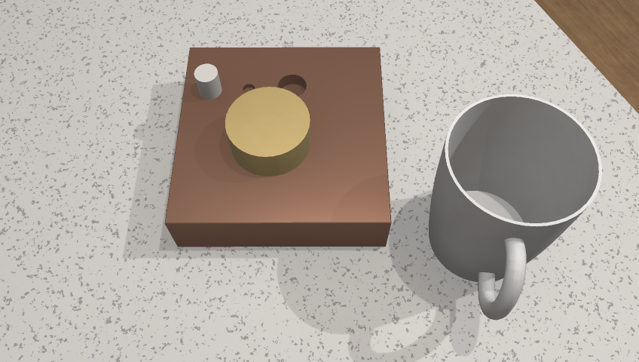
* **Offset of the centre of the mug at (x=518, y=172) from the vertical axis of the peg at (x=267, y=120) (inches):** 6 inches
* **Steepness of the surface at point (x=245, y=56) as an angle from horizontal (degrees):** 0°
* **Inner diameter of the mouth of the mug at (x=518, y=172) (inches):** 3 inches
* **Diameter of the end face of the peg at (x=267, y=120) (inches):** 2 inches
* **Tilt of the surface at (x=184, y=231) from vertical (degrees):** 0°
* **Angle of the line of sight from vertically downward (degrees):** 29°
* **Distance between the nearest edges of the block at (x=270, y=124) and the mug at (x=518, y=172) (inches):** 1 inch
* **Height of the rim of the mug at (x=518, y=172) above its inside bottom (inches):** 4 inches
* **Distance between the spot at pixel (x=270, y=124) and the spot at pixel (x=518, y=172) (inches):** 6 inches
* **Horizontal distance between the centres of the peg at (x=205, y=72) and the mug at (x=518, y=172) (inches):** 8 inches
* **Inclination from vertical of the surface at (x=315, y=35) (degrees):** 90°
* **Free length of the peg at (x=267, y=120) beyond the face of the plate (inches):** 1 inch
